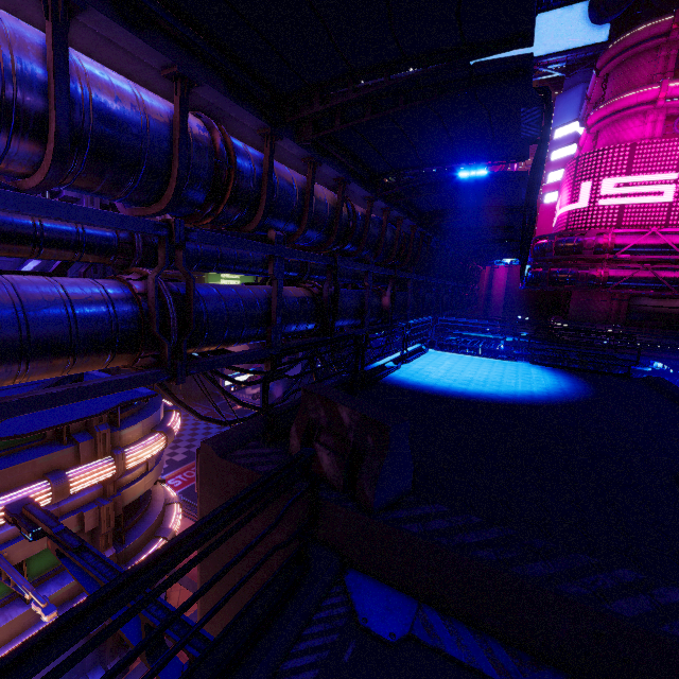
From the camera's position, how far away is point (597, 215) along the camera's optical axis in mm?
28000

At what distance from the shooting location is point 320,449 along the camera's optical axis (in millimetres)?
3855

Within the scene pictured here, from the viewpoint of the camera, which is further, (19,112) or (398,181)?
(398,181)

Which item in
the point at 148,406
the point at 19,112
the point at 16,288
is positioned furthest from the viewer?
the point at 148,406

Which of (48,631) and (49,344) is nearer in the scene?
(48,631)

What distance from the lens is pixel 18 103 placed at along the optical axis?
140 inches

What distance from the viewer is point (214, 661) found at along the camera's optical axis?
2396 millimetres

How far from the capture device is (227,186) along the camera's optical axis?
6121 millimetres

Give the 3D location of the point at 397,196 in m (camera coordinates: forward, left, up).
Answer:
(11.85, -2.02, 4.98)

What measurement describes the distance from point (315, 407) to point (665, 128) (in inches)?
1526

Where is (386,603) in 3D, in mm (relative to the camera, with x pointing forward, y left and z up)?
(3049, -424, -2368)

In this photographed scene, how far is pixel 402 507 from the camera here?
3434 millimetres

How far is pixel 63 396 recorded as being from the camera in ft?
13.3

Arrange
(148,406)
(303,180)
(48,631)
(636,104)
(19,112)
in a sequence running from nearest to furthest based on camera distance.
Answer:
(48,631) < (19,112) < (303,180) < (148,406) < (636,104)

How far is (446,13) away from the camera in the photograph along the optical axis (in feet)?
13.9

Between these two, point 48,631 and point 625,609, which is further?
point 625,609

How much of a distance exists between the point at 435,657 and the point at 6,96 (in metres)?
6.54

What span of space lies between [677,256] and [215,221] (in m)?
32.8

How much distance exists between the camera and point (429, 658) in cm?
264

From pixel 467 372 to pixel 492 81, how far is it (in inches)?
256

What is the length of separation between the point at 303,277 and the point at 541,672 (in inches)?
351

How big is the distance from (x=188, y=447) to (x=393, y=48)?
33879 mm

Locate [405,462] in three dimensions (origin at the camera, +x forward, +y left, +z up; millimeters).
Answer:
(3521, -688, -1271)
